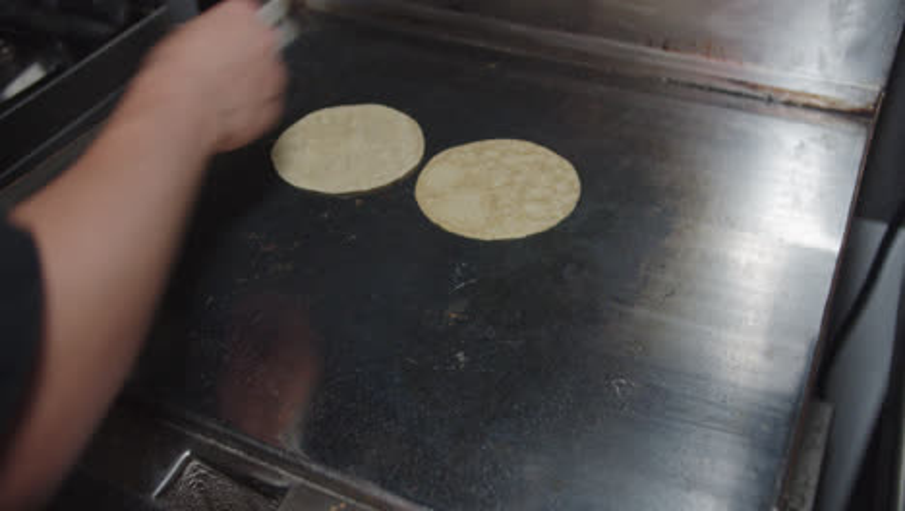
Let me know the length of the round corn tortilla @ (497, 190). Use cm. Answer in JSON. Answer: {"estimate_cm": 15.0}
